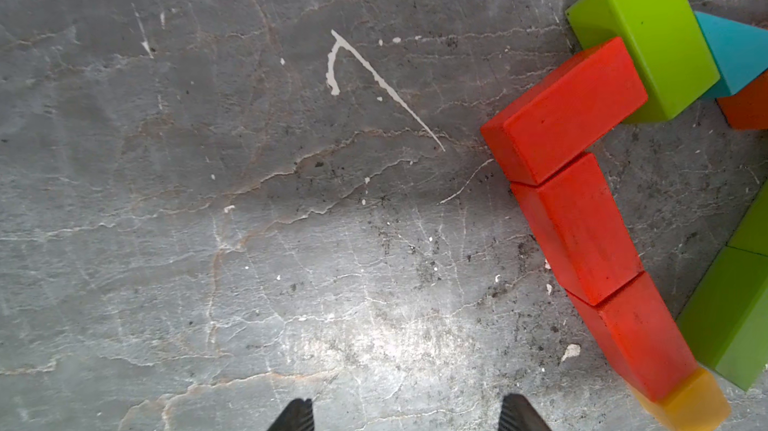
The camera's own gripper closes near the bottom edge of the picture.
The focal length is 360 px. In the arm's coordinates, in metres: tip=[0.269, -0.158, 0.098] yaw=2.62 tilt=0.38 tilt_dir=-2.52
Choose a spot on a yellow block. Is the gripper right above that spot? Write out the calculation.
Yellow block: at (694, 408)
Where the gripper would land: (378, 307)
Offset right in the image ≈ 0.150 m
Offset up in the image ≈ -0.045 m
Image right, in the arm's axes = (cos(yaw), sin(yaw)) = (cos(2.62), sin(2.62)) = (-0.867, 0.498)
Image up, in the arm's axes = (-sin(yaw), cos(yaw)) = (-0.498, -0.867)
Move = offset right × image right + offset up × image up = 0.150 × (-0.867, 0.498) + (-0.045) × (-0.498, -0.867) = (-0.108, 0.114) m
Target = tip + move = (0.269, -0.158) + (-0.108, 0.114) = (0.161, -0.044) m
Distance to move = √((-0.108)² + 0.114²) = 0.157 m
Lined up (within 0.02 m)? 0.157 ≥ 0.02, so no
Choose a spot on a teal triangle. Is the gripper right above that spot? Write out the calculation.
Teal triangle: at (748, 47)
Where the gripper would land: (378, 307)
Offset right in the image ≈ 0.157 m
Offset up in the image ≈ 0.112 m
Image right, in the arm's axes = (cos(yaw), sin(yaw)) = (cos(2.62), sin(2.62)) = (-0.867, 0.498)
Image up, in the arm's axes = (-sin(yaw), cos(yaw)) = (-0.498, -0.867)
Move = offset right × image right + offset up × image up = 0.157 × (-0.867, 0.498) + 0.112 × (-0.498, -0.867) = (-0.192, -0.019) m
Target = tip + move = (0.269, -0.158) + (-0.192, -0.019) = (0.077, -0.177) m
Distance to move = √((-0.192)² + (-0.019)²) = 0.193 m
Lined up (within 0.02 m)? 0.193 ≥ 0.02, so no
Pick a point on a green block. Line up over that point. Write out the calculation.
Green block: at (636, 7)
Where the gripper would land: (378, 307)
Offset right in the image ≈ 0.102 m
Offset up in the image ≈ 0.123 m
Image right, in the arm's axes = (cos(yaw), sin(yaw)) = (cos(2.62), sin(2.62)) = (-0.867, 0.498)
Image up, in the arm's axes = (-sin(yaw), cos(yaw)) = (-0.498, -0.867)
Move = offset right × image right + offset up × image up = 0.102 × (-0.867, 0.498) + 0.123 × (-0.498, -0.867) = (-0.150, -0.056) m
Target = tip + move = (0.269, -0.158) + (-0.150, -0.056) = (0.119, -0.214) m
Distance to move = √((-0.150)² + (-0.056)²) = 0.160 m
Lined up before the move (within 0.02 m)? 0.160 ≥ 0.02, so no
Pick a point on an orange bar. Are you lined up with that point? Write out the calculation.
Orange bar: at (759, 110)
Where the gripper would land: (378, 307)
Offset right in the image ≈ 0.182 m
Offset up in the image ≈ 0.090 m
Image right, in the arm's axes = (cos(yaw), sin(yaw)) = (cos(2.62), sin(2.62)) = (-0.867, 0.498)
Image up, in the arm's axes = (-sin(yaw), cos(yaw)) = (-0.498, -0.867)
Move = offset right × image right + offset up × image up = 0.182 × (-0.867, 0.498) + 0.090 × (-0.498, -0.867) = (-0.203, 0.013) m
Target = tip + move = (0.269, -0.158) + (-0.203, 0.013) = (0.066, -0.145) m
Distance to move = √((-0.203)² + 0.013²) = 0.203 m
Lined up (within 0.02 m)? 0.203 ≥ 0.02, so no
